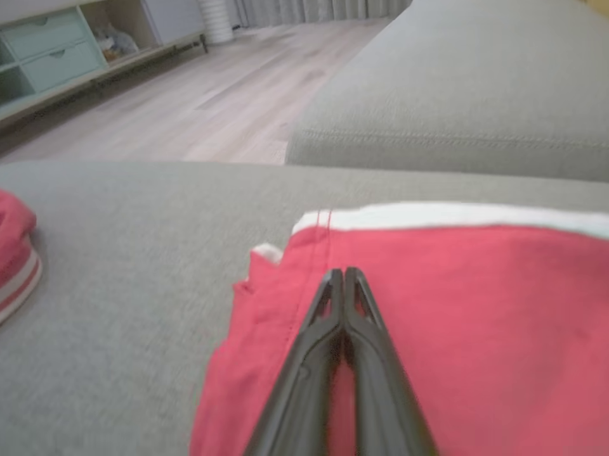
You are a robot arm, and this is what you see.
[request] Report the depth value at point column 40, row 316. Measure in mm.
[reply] The depth is 165mm.
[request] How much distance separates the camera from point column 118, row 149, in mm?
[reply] Estimated at 1416mm.
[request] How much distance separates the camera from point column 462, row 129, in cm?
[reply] It's 34.4cm away.
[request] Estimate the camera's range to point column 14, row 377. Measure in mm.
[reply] Close to 139mm.
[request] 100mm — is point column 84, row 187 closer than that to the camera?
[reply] no
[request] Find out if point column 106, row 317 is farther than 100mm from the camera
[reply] yes
